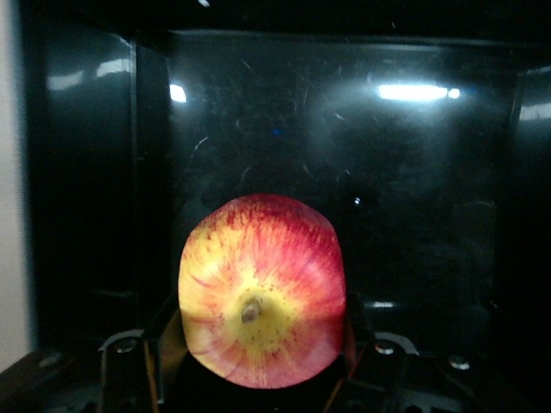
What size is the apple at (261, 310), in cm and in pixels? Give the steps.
Actual size: about 7.0 cm
Edges: (261, 194), (261, 388)
Size in pixels = 388 - 194 = 194 px
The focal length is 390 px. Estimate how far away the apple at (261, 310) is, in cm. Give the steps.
Distance = focal length * actual size / size in pixels = 390 * 7.0 / 194 = 14.1 cm
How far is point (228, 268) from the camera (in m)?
0.129
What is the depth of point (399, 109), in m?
0.253
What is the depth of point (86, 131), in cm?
20.3
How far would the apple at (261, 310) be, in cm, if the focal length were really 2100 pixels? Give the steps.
Distance = focal length * actual size / size in pixels = 2100 * 7.0 / 194 = 75.8 cm
